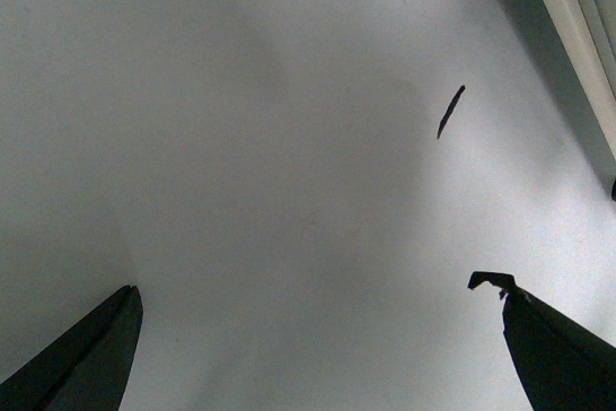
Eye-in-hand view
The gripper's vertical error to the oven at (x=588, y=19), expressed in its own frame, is 47 mm up.
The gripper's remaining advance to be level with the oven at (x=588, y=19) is 74 mm.
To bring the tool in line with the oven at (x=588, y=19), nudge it right.
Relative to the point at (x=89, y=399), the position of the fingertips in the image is higher.
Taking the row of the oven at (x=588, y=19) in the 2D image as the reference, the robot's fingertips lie below it.
